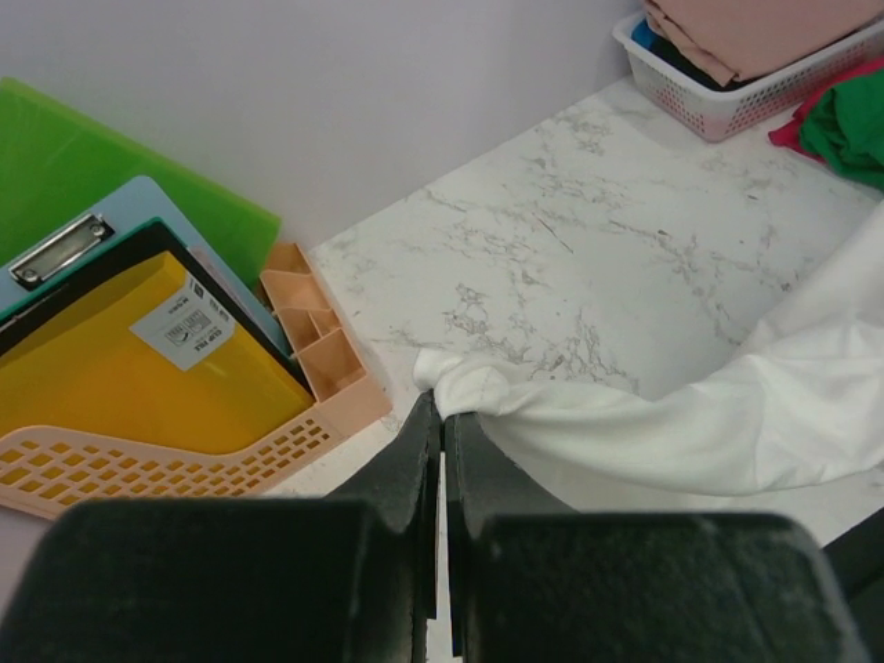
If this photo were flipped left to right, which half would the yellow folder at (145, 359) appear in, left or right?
right
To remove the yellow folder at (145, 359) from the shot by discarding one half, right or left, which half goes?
left
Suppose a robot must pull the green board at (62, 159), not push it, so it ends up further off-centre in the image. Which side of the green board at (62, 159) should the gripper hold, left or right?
left
